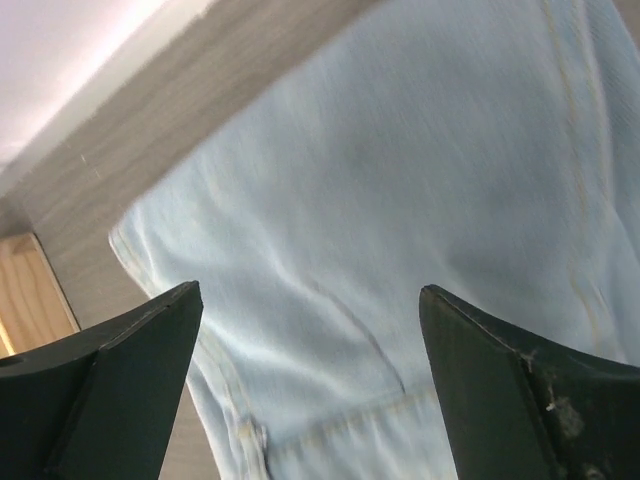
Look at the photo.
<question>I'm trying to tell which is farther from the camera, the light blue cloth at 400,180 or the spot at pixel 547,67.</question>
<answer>light blue cloth at 400,180</answer>
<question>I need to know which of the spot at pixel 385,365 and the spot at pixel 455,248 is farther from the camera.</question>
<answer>spot at pixel 385,365</answer>
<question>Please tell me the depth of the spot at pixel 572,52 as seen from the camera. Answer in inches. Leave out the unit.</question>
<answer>4.7</answer>
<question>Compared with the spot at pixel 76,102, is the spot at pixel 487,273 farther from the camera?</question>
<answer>No</answer>
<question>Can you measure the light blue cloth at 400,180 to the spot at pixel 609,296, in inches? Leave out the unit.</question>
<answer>3.1</answer>
